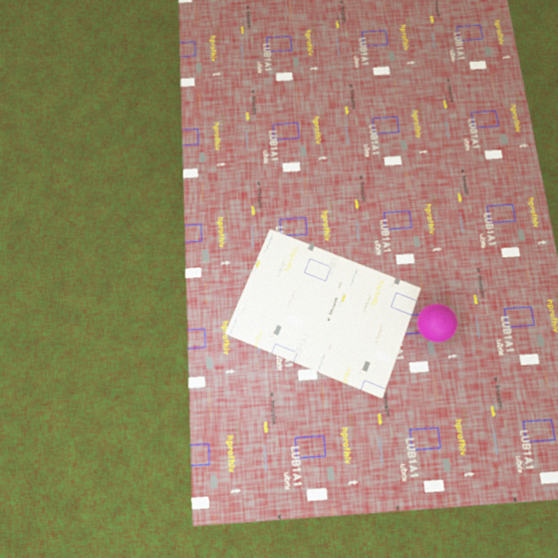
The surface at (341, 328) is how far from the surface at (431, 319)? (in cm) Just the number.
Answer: 15.6
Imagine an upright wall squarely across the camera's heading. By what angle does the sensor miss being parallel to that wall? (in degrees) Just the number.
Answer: 78
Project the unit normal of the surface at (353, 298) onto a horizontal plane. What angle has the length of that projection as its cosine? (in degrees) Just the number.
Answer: 90
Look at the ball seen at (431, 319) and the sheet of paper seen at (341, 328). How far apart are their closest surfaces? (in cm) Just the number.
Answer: 1.8
